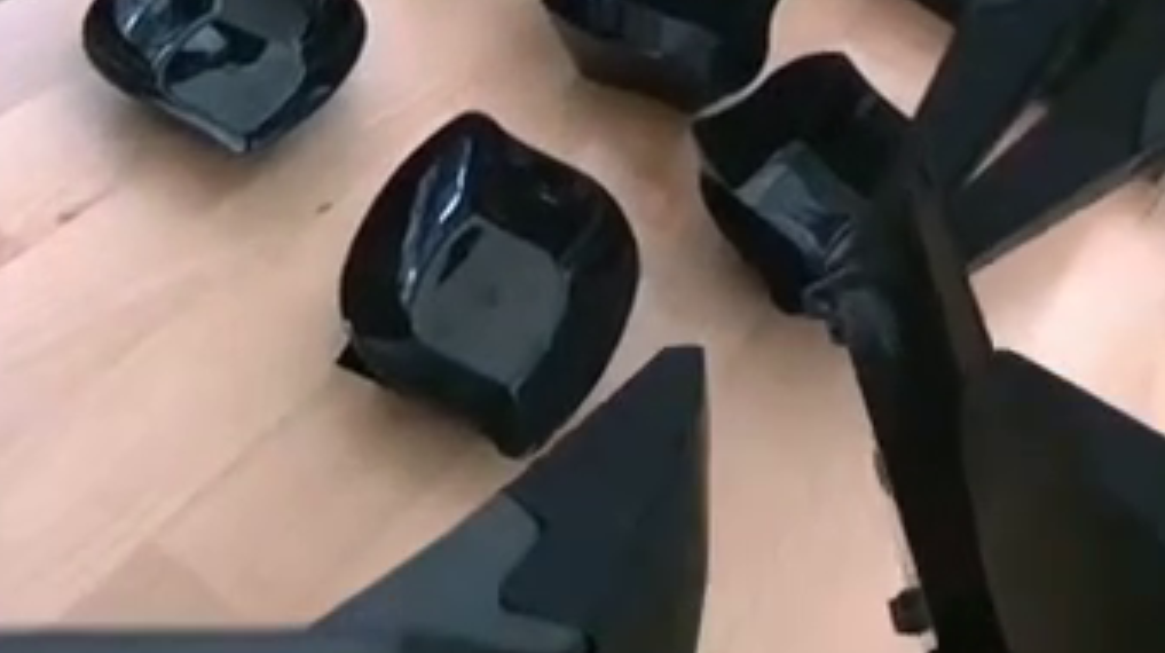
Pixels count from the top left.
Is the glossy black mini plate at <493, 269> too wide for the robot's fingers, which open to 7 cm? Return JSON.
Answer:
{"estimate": true}
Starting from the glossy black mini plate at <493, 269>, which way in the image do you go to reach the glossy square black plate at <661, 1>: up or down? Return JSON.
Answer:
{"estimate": "up"}
